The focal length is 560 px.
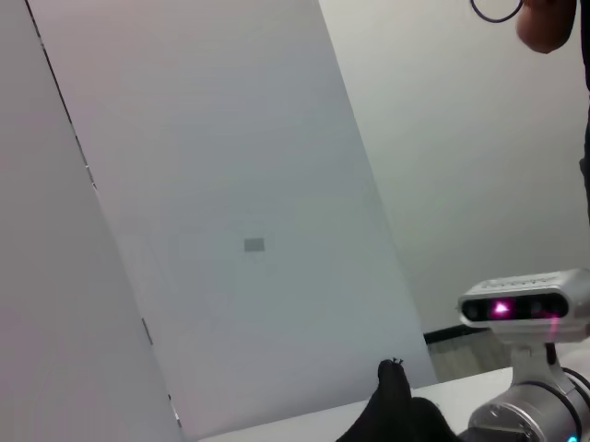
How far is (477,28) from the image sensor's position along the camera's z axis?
2197 millimetres

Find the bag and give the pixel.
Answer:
(391, 414)

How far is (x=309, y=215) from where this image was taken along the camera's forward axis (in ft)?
2.793

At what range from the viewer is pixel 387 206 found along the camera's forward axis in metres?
2.317

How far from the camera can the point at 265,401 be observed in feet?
2.906

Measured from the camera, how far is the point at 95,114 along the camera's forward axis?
848 millimetres

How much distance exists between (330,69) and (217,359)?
47.7 cm

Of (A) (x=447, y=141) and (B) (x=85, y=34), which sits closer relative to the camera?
(B) (x=85, y=34)

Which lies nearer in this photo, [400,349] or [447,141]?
[400,349]

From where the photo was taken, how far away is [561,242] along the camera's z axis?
2307mm

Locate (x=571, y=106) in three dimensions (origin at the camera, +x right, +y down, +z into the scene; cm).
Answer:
(110.7, -46.2, 222.6)

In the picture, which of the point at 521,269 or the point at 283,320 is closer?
the point at 283,320

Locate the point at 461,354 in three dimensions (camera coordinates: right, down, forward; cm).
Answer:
(71.5, 54.2, 234.6)

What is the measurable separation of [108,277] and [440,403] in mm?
498

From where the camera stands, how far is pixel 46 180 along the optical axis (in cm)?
74.7

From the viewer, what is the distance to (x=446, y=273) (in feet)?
7.704

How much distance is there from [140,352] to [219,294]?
14.6cm

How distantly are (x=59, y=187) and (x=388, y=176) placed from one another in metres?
1.693
